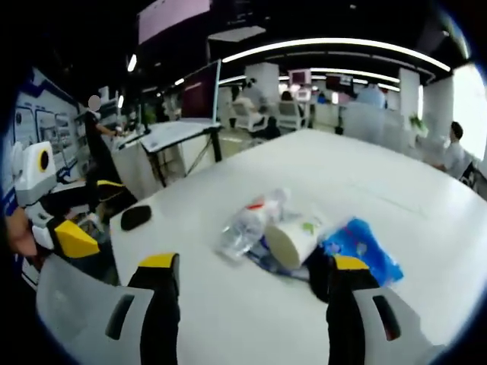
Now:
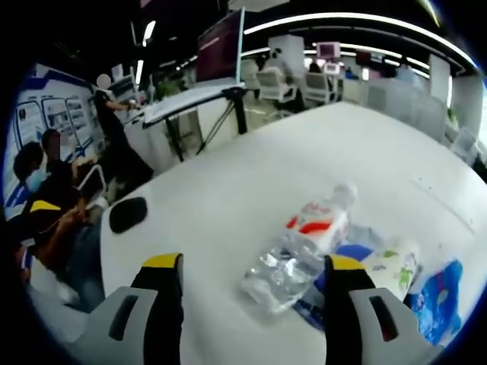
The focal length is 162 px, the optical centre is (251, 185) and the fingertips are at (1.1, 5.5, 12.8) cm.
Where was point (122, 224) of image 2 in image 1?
[130, 224]
